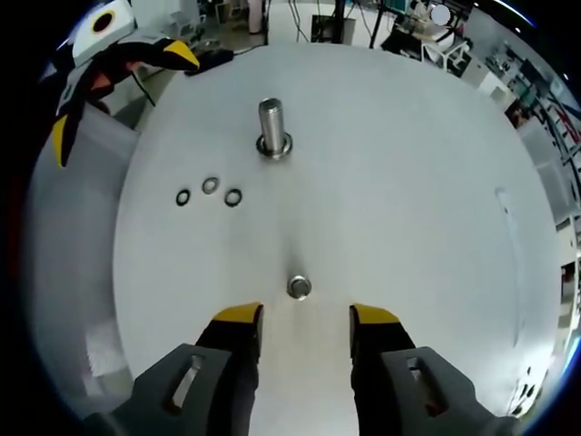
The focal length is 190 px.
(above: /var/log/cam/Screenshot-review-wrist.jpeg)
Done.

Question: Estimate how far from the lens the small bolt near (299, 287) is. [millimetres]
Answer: approx. 151mm

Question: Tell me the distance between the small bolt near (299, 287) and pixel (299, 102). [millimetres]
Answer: approx. 227mm

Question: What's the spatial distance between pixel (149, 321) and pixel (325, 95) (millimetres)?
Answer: approx. 355mm

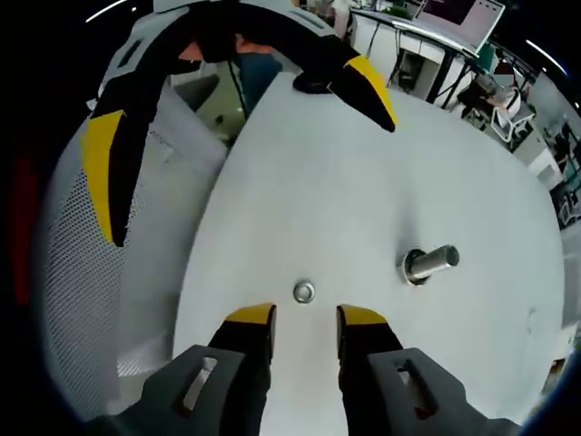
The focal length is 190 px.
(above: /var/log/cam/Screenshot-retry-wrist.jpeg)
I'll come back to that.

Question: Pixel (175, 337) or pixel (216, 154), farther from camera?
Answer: pixel (216, 154)

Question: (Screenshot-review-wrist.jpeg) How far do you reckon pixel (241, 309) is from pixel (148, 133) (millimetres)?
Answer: approx. 310mm

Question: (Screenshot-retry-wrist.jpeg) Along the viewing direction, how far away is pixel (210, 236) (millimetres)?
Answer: approx. 186mm

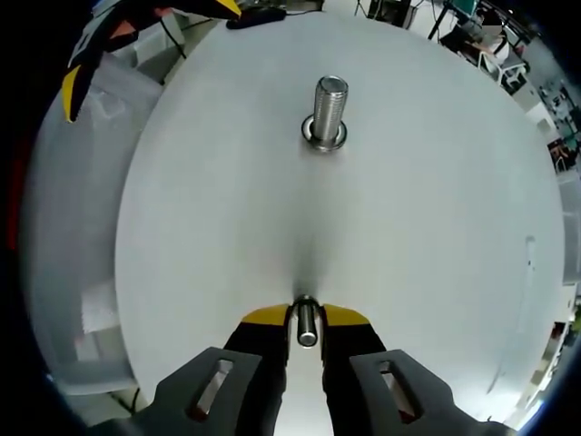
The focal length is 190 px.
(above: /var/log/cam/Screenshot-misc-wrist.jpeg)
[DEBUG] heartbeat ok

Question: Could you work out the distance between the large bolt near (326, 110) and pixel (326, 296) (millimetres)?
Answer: approx. 129mm

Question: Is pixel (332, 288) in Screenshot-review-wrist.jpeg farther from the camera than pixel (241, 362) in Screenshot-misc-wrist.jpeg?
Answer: yes

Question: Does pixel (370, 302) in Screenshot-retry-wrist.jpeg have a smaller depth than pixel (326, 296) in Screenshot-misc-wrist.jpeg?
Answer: no

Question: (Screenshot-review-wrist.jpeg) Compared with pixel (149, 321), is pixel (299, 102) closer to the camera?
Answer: no

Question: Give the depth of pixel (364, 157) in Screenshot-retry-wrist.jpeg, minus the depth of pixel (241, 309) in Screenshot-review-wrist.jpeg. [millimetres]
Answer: 129mm

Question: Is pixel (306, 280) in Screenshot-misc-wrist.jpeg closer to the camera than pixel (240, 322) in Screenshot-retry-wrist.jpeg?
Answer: no

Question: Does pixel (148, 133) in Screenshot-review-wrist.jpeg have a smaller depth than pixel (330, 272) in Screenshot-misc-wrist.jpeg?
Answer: no

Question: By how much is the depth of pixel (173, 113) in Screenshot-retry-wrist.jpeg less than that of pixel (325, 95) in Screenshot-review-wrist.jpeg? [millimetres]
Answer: 79mm

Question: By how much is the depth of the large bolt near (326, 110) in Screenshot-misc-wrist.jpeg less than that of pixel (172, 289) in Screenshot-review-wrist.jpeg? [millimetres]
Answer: 42mm

